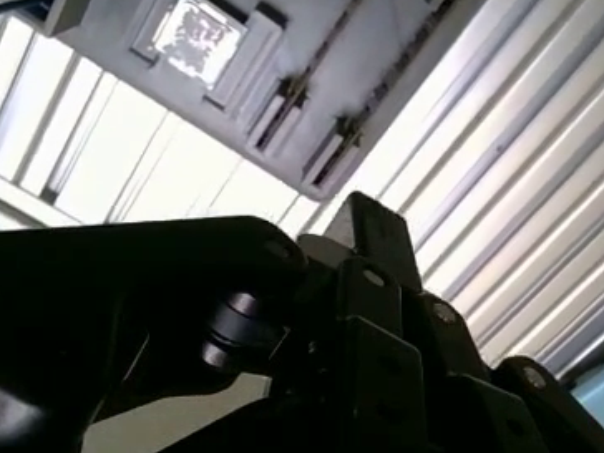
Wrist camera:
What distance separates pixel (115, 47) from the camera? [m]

0.349 m

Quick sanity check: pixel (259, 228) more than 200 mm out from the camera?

no

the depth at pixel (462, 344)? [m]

0.116 m

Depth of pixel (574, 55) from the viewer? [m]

0.337 m

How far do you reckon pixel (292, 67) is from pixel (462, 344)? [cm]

25.4 cm

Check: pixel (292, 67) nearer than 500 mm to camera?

yes

